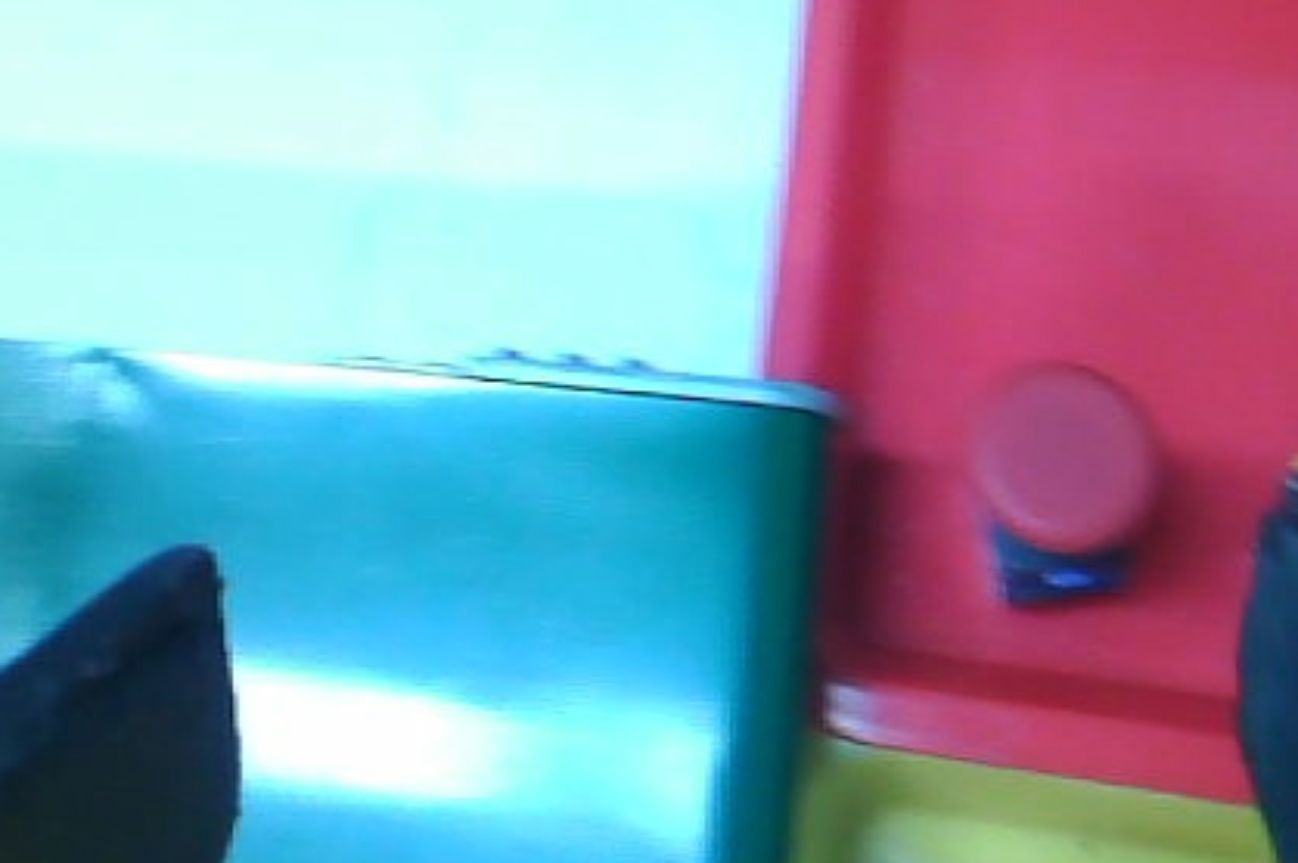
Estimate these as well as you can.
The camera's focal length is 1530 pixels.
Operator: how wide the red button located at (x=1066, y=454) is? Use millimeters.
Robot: My estimate is 35 millimetres.
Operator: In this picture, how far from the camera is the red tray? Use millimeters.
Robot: The camera is 399 millimetres from the red tray.
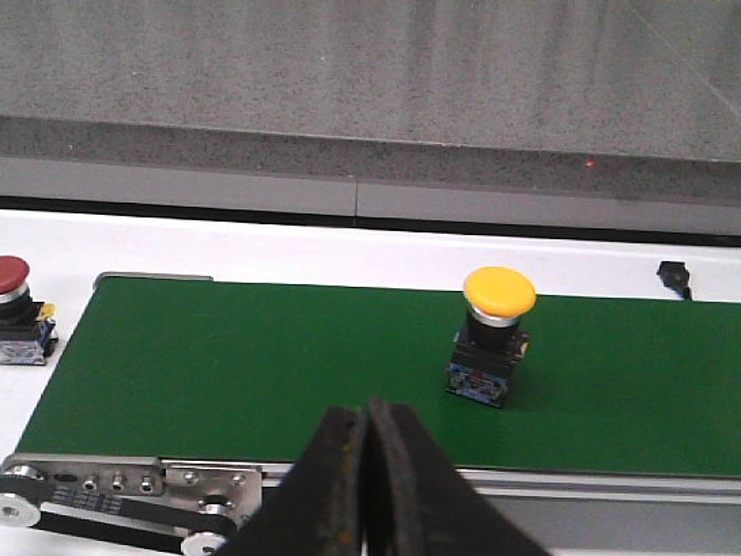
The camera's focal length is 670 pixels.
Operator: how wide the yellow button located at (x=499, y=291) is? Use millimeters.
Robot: My estimate is 36 millimetres.
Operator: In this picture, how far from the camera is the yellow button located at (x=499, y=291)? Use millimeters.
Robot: The camera is 345 millimetres from the yellow button located at (x=499, y=291).
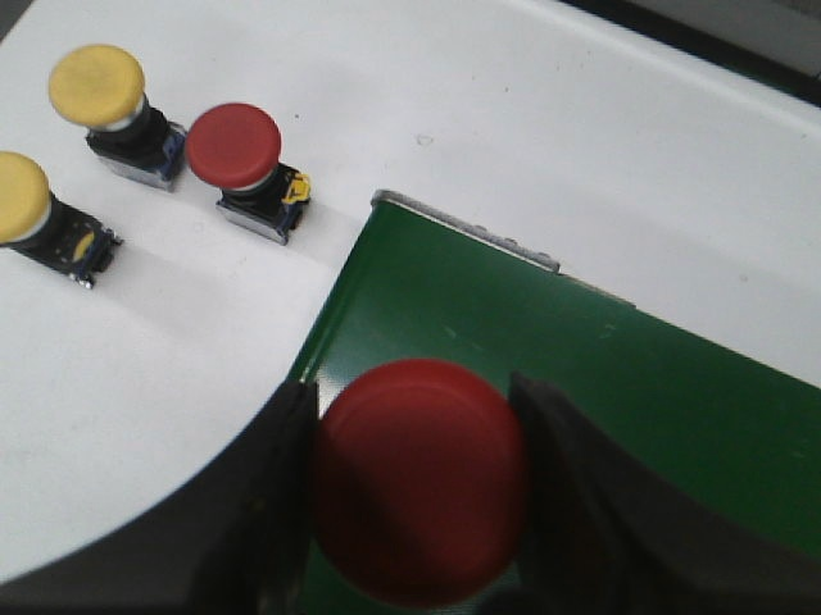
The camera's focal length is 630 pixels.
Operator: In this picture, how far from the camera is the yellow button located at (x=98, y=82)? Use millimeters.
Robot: The camera is 258 millimetres from the yellow button located at (x=98, y=82).
